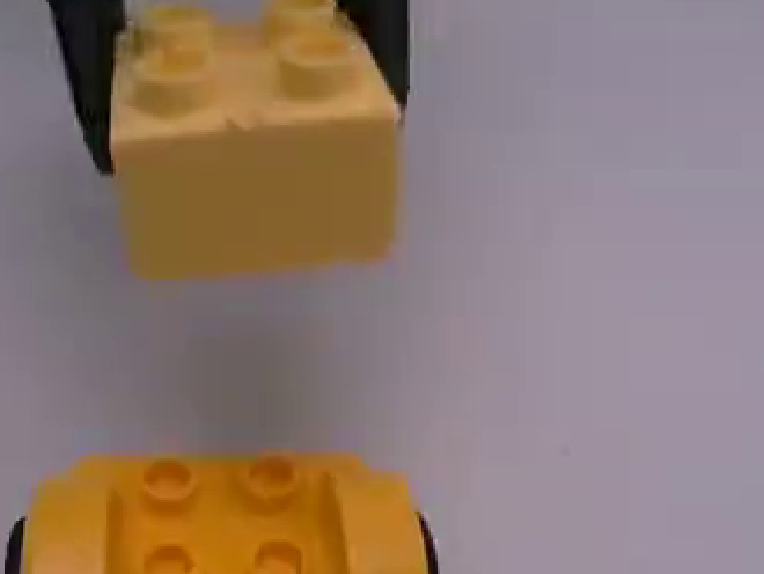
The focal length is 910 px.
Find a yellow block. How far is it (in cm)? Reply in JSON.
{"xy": [251, 135], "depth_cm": 9.7}
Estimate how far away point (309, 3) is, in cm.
11.7
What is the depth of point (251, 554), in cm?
13.1
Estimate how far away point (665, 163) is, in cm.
25.9
